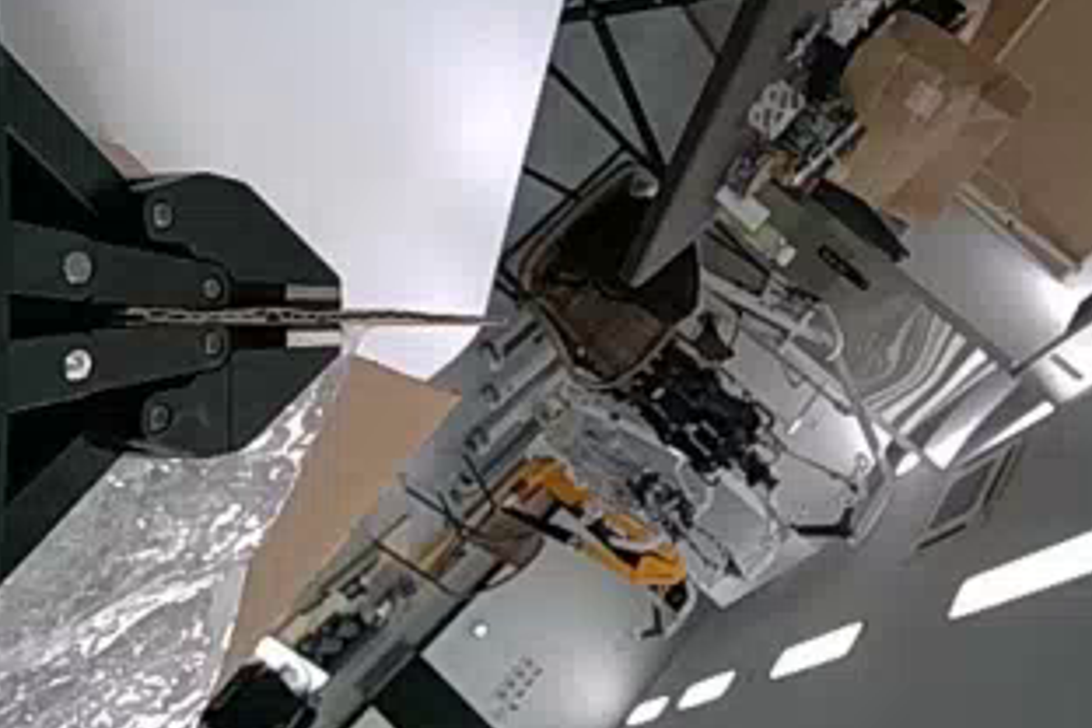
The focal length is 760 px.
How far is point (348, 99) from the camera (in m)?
0.350
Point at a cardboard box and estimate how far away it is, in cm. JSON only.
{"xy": [939, 99], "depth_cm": 148.2}
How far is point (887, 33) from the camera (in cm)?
149.9
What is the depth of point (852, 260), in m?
4.658
